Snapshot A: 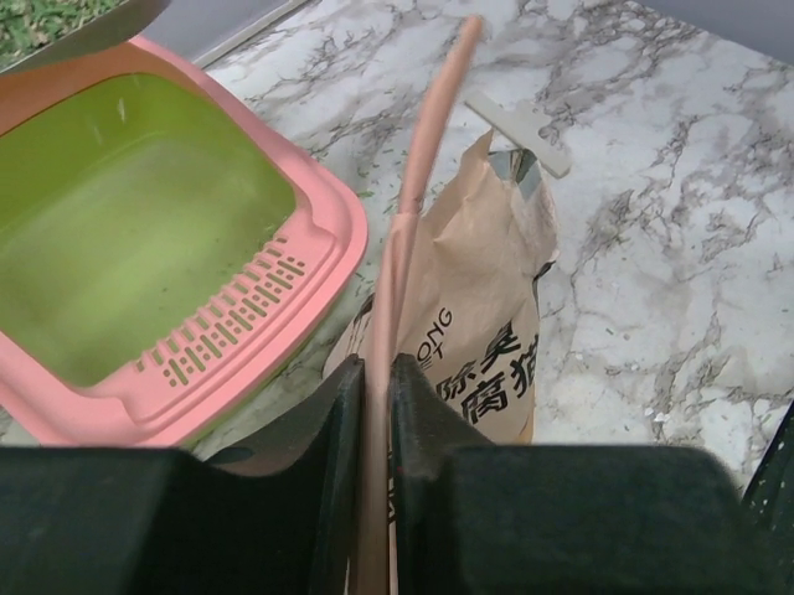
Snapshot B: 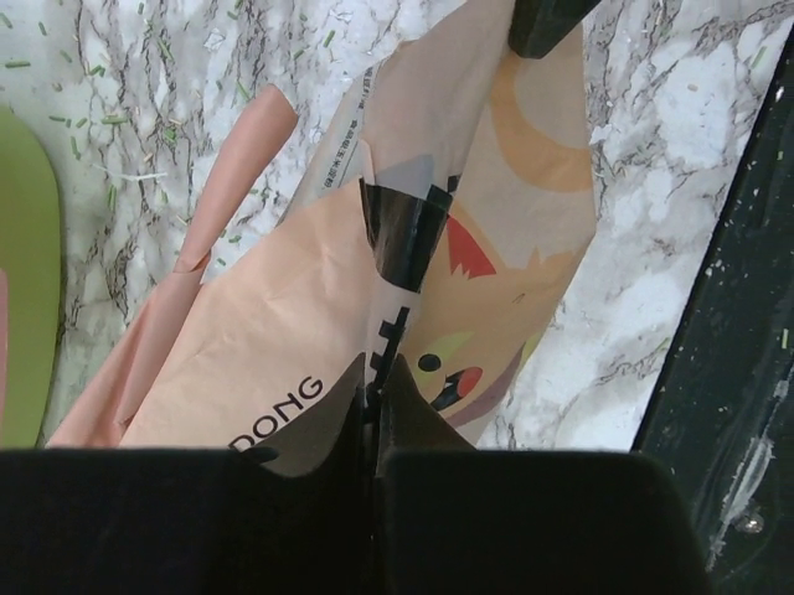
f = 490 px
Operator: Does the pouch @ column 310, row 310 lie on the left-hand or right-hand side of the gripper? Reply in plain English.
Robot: Left!
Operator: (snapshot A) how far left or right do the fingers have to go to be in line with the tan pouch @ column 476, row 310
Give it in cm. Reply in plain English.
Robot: Just about 4 centimetres right.
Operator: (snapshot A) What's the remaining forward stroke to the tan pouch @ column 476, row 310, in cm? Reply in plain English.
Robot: 4 centimetres from the fingertips.
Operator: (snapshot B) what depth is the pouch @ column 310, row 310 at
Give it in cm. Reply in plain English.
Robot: I'd say 15 centimetres.
